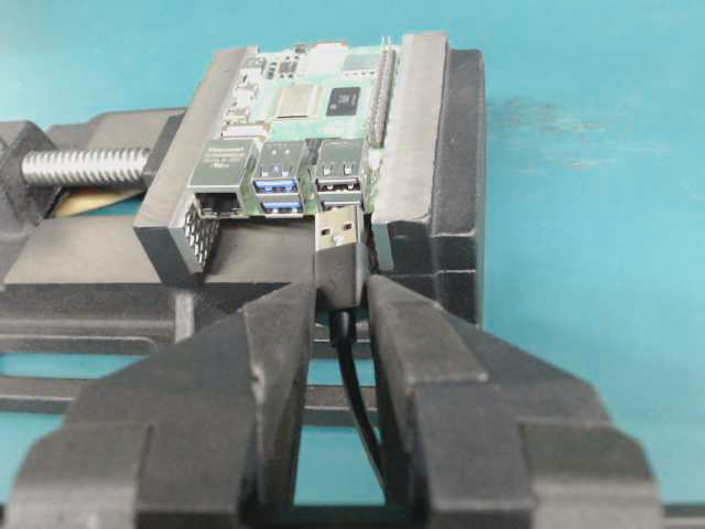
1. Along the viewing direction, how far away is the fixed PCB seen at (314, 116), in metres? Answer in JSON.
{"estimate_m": 0.240}
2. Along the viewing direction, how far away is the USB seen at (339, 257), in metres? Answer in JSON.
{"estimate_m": 0.170}
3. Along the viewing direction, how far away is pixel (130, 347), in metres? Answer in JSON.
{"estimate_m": 0.249}
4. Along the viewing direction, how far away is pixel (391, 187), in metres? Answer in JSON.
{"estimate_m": 0.208}
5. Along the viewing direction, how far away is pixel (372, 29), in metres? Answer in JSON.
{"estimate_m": 0.383}
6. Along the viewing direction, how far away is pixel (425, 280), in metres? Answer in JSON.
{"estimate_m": 0.215}
